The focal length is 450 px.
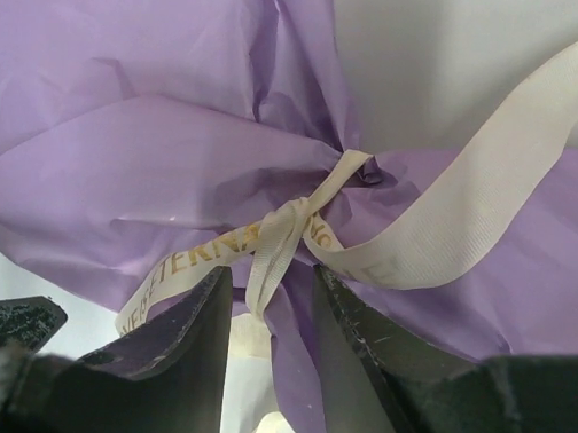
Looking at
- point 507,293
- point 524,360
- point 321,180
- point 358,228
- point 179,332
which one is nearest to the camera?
point 524,360

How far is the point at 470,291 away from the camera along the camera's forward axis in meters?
0.130

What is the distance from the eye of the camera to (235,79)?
0.172m

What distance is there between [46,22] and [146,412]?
0.181 meters

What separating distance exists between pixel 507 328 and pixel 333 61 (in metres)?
0.111

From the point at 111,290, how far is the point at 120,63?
0.323 feet

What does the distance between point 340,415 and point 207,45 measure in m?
0.143

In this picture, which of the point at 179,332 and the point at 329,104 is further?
the point at 329,104

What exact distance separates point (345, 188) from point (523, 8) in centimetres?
10.4

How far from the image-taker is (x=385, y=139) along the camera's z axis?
0.207m

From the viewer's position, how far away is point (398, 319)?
5.75 inches

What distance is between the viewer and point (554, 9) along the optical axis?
175 millimetres

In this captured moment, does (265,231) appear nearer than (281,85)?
Yes

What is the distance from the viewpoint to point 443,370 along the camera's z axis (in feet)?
0.217

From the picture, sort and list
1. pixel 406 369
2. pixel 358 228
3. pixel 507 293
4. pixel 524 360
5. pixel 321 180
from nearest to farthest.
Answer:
pixel 524 360 < pixel 406 369 < pixel 507 293 < pixel 358 228 < pixel 321 180

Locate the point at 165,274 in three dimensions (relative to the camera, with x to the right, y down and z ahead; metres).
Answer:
(-0.045, 0.021, 0.162)

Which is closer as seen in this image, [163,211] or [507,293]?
[507,293]

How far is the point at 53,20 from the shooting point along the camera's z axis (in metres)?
0.177

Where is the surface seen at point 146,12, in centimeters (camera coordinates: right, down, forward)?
(-5.8, -8.3, 17.8)

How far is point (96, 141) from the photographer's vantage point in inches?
6.65

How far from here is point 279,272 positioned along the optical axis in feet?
0.531

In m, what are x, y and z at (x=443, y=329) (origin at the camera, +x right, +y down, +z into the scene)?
(0.047, 0.034, 0.138)

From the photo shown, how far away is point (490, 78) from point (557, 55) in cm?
2.5
